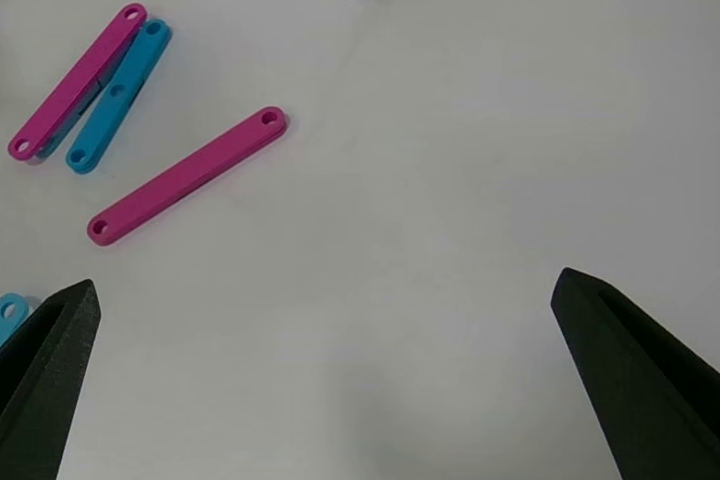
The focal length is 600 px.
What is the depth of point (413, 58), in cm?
33.7
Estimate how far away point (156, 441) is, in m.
0.28
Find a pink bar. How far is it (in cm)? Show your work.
Location: (262, 128)
Edge pixels: (90, 237), (284, 114)
Size in pixels = √((284 − 90)² + (237 − 114)²) = 230 px
Actual size ≈ 12.7 cm
Depth = focal length × actual size / size in pixels = 600 × 12.7 / 230 = 33.1 cm
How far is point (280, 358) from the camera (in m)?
0.28
